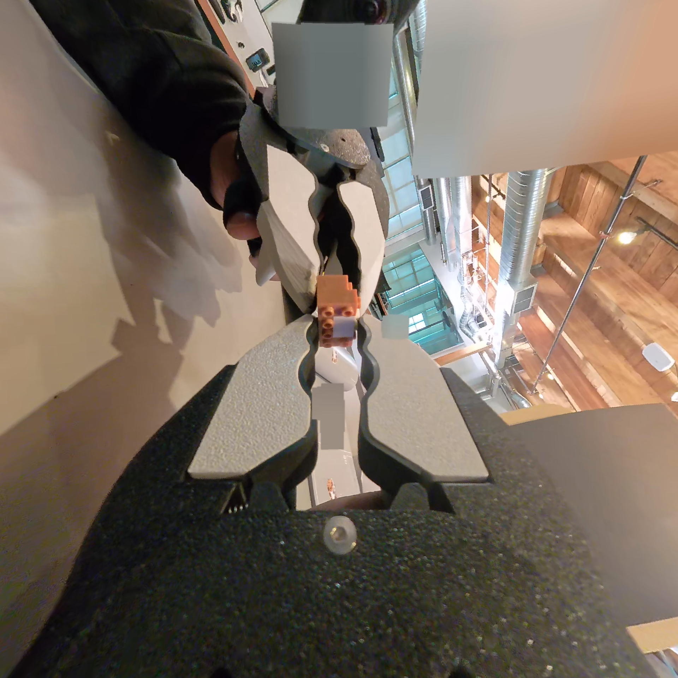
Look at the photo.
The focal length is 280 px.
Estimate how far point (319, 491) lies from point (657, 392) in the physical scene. 505.6 centimeters
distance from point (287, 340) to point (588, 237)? 469.6 centimeters
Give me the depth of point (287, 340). 10.6 centimeters
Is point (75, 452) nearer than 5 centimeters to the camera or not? no
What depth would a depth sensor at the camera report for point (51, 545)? 9.3 centimeters
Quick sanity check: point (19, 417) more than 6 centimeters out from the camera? yes
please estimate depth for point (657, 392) 345.7 centimeters
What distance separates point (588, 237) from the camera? 345.8 centimeters
